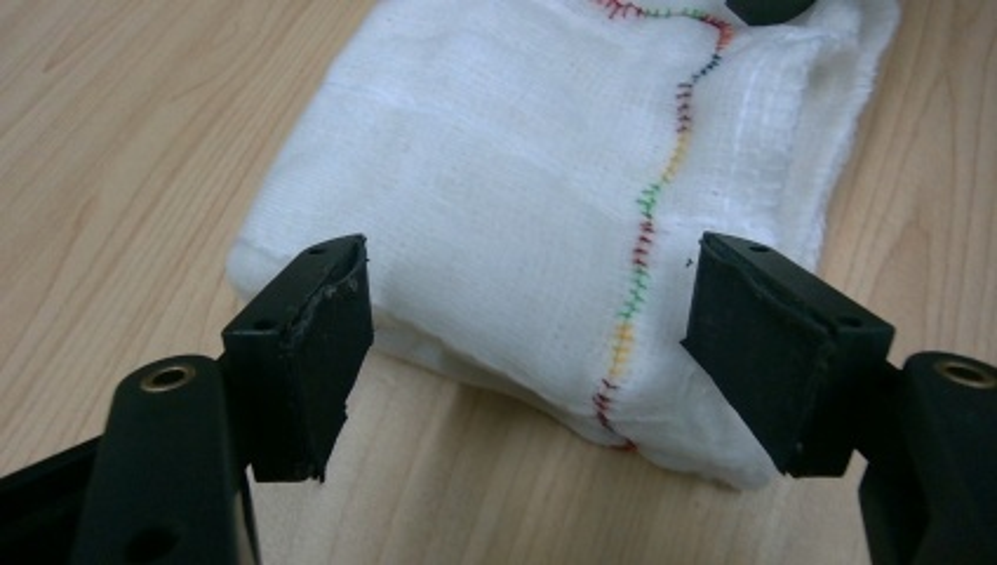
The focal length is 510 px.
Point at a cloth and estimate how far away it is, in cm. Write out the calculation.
Position in the image: (534, 135)
Edges: (308, 107), (819, 244)
Size in the image = sqrt((819 - 308)^2 + (244 - 107)^2) = 529 px
True size: about 12.9 cm
Distance = focal length * true size / size in the image = 510 * 12.9 / 529 = 12.4 cm
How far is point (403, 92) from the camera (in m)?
0.125
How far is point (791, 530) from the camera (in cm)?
10.9
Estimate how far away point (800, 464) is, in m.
0.071
